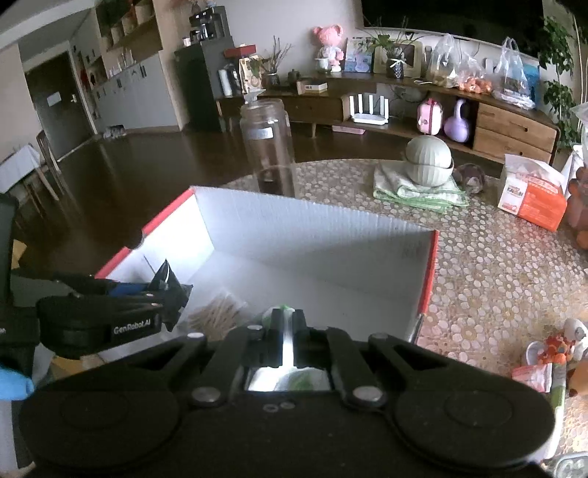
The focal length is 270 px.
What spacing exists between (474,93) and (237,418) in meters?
1.71

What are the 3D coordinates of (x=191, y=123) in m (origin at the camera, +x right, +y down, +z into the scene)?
(-1.011, -1.329, 2.509)

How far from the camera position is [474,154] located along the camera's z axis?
1.22 meters

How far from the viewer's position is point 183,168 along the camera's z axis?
192.2 cm

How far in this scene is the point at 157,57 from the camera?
2.02 meters

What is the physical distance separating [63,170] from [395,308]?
4.73m

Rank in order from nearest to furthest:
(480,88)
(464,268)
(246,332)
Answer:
1. (246,332)
2. (464,268)
3. (480,88)

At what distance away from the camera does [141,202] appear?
1.68 metres

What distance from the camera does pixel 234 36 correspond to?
1868mm

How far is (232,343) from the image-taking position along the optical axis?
3.29 inches

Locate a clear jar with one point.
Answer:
(268, 143)

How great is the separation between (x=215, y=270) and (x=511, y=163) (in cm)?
51.2

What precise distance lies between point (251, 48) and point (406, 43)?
1277 millimetres

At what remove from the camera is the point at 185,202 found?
30.7 cm

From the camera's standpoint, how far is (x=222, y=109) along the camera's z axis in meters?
2.10

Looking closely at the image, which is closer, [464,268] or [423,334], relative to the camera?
[423,334]

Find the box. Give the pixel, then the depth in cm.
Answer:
[312, 228], 26.8 cm

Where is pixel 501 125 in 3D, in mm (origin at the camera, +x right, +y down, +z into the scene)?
(1127, -664, 1012)

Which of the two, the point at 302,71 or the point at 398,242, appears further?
the point at 302,71
